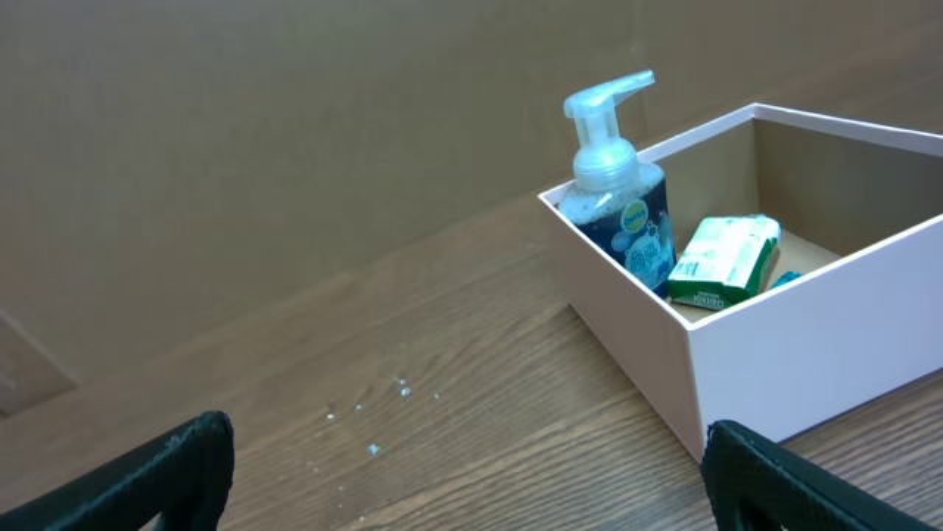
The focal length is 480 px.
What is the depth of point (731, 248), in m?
0.346
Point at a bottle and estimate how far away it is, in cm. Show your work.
Pixel: (613, 204)
Edges: (565, 195), (664, 183)
Size in the image = √((664 − 565)² + (195 − 183)²) = 100 px
Physical size ≈ 6.8 cm
Depth = focal length × physical size / size in the image = 480 × 6.8 / 100 = 32.6 cm
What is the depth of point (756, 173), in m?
0.389
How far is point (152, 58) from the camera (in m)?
0.467
